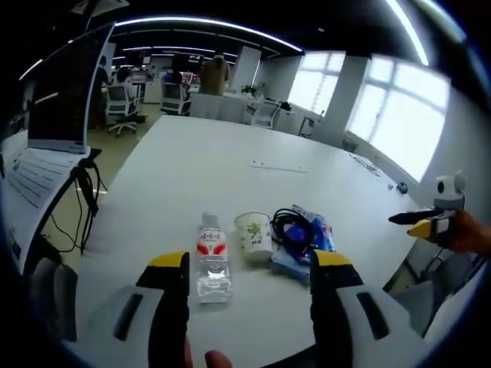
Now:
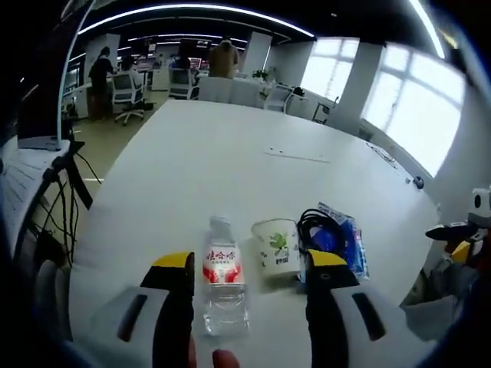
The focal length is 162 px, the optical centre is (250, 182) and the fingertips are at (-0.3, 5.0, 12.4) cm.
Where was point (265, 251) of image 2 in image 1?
[244, 236]
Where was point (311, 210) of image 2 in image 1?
[284, 209]
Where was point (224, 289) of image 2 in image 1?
[213, 263]
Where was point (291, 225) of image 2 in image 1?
[264, 218]
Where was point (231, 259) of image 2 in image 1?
[218, 239]
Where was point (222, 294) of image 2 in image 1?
[211, 268]
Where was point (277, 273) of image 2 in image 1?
[252, 251]
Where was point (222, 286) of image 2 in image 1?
[211, 260]
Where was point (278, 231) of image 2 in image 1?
[254, 221]
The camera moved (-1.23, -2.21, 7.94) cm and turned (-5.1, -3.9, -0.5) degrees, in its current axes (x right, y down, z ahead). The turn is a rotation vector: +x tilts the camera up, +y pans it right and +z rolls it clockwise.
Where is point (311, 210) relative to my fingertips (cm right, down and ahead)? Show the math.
In image 1: (284, 209)
Lens distortion: too large to triangulate
Depth by eye ≈ 30.1 cm
Right of the camera ≈ 12.0 cm
Down from the camera ≈ 5.5 cm
From the fingertips = (right, down, depth) − fingertips = (12.0, 5.5, 30.1) − (-0.3, 5.0, 12.4) = (12.3, 0.5, 17.7) cm
Is that point where the fingertips would close? no
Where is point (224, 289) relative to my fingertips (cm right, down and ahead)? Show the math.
In image 1: (213, 263)
Lens distortion: too large to triangulate
Depth by eye ≈ 15.2 cm
Right of the camera ≈ -2.9 cm
Down from the camera ≈ 12.0 cm
From the fingertips = (right, down, depth) − fingertips = (-2.9, 12.0, 15.2) − (-0.3, 5.0, 12.4) = (-2.6, 7.0, 2.8) cm
Is that point where the fingertips would close? no
